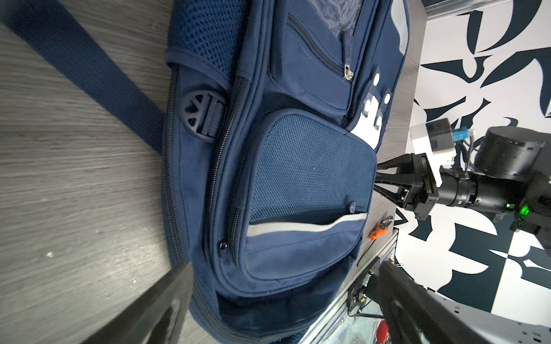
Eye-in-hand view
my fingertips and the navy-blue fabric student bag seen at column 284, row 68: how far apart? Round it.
roughly 13 cm
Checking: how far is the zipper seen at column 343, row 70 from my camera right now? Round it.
Approximately 20 cm.
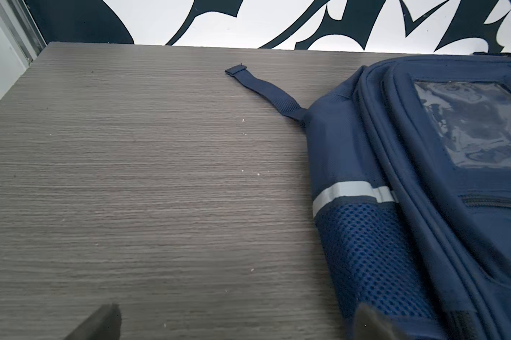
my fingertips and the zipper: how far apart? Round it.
roughly 16 cm
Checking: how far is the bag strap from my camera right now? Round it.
Approximately 30 cm.
